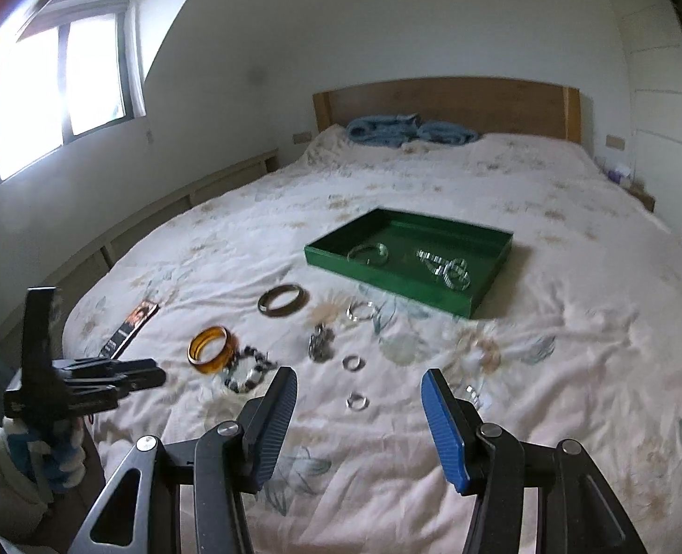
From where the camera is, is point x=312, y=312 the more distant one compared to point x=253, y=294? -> no
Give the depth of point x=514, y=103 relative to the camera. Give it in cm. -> 132.6
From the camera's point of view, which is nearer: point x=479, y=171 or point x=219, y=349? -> point x=219, y=349
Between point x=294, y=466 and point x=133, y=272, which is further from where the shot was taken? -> point x=133, y=272
